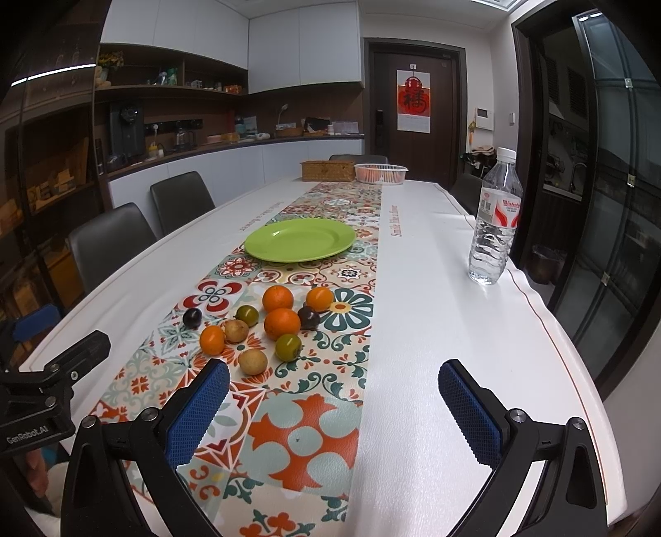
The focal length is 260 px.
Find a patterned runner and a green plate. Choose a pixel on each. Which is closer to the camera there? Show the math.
Patterned runner: at (314, 446), depth ≈ 17.2 cm
Green plate: at (300, 240), depth ≈ 51.0 cm
Depths: 17.2 < 51.0
Answer: patterned runner
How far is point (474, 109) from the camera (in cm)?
166.5
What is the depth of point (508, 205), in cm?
28.9
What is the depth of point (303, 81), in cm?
159.9
